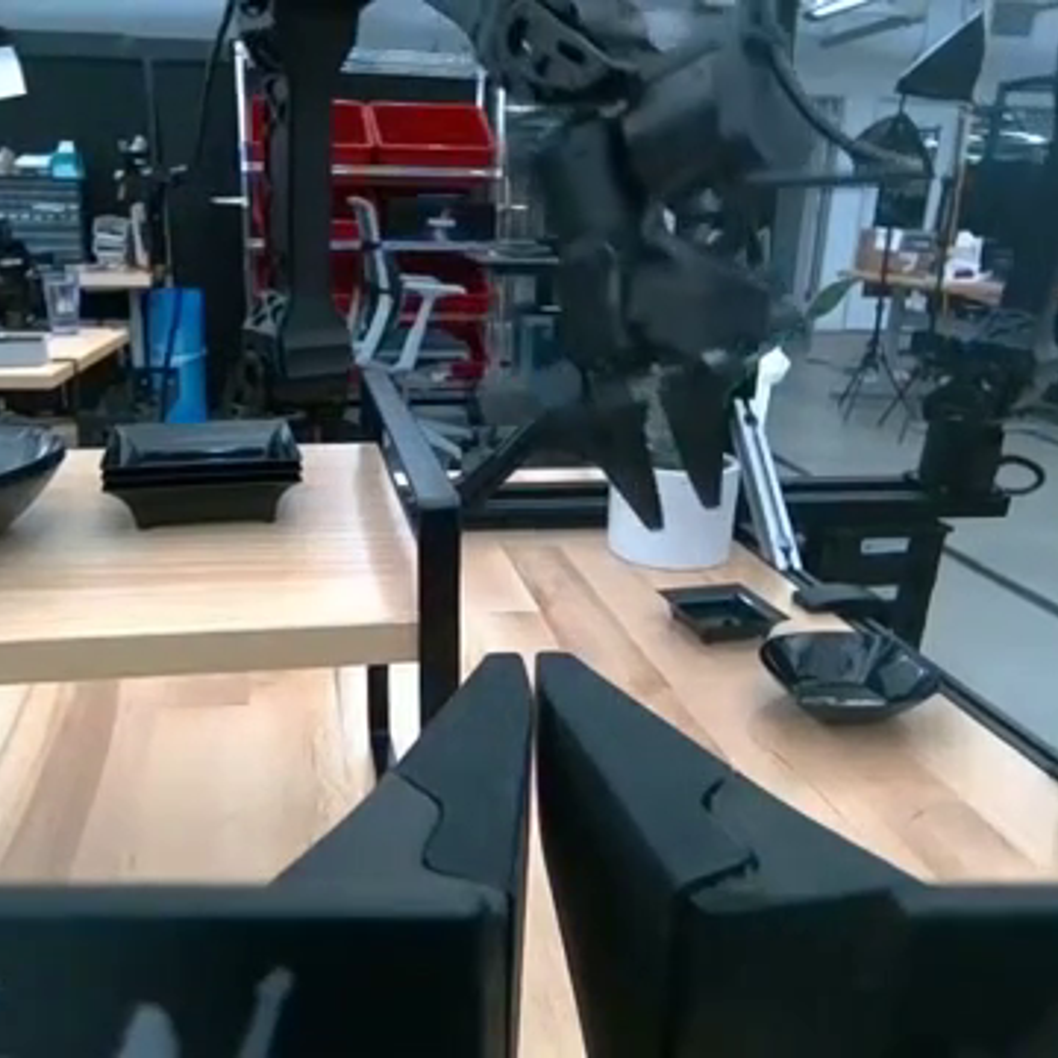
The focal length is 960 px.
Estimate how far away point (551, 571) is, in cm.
69.2
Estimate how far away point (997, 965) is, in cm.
3.4
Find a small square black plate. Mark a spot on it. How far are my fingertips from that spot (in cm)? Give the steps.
Where the fingertips would meet: at (537, 706), depth ≈ 11.0 cm
Small square black plate: at (718, 612), depth ≈ 60.4 cm
Forward = object depth - fingertip depth = 60.4 - 11.0 = 49.4 cm
Right of the fingertips ≈ 16.1 cm
Down from the fingertips ≈ 2.7 cm
Straight-line distance = sqrt(forward^2 + right^2 + down^2) = sqrt(49.4^2 + 16.1^2 + 2.7^2) = 52.0 cm
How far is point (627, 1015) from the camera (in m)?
0.073
